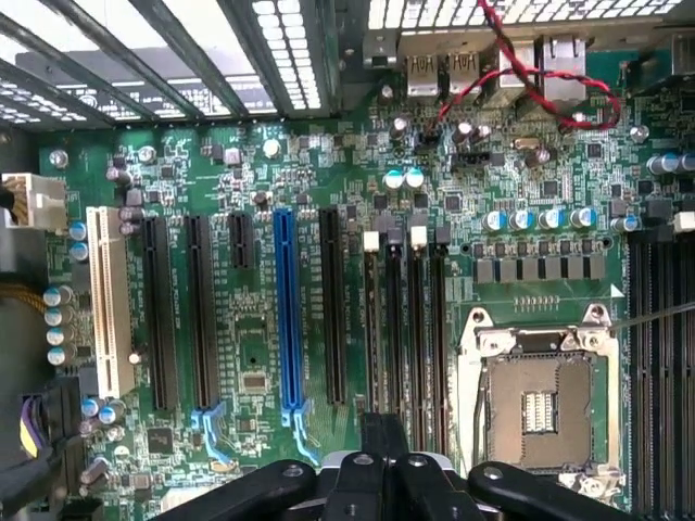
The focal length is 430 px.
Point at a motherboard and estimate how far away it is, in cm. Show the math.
Pixel: (272, 281)
Endpoints: (52, 302), (650, 290)
Size in the image = sqrt((650 - 52)**2 + (302 - 290)**2) = 598 px
Real size ~ 27.8 cm
Distance from the camera = focal length * real size / size in the image = 430 * 27.8 / 598 = 20.0 cm
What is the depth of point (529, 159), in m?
0.196
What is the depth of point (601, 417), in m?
0.205
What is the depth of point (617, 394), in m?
0.204
